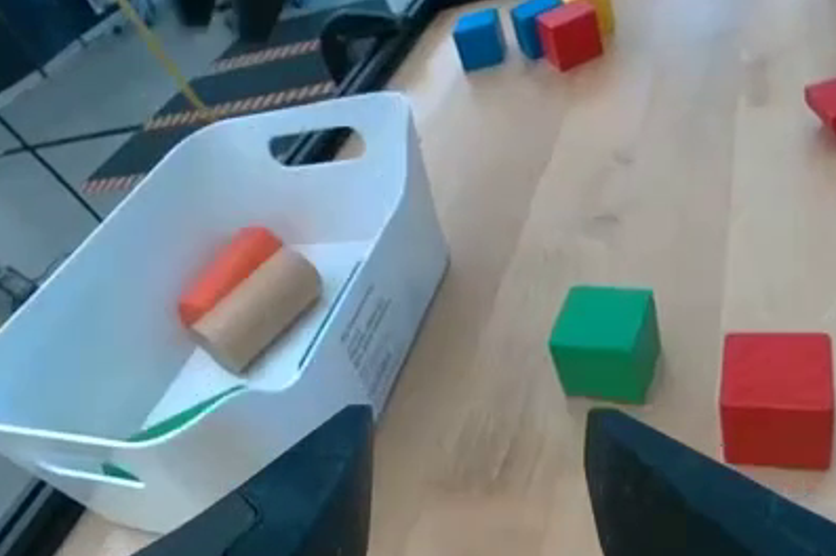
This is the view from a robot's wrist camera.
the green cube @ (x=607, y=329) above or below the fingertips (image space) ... above
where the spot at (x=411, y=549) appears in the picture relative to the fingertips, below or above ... below
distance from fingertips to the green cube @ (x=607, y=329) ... 13.6 cm
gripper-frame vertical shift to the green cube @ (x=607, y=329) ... 2.5 cm down
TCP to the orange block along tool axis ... 25.2 cm
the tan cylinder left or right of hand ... left
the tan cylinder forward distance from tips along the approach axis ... 21.5 cm
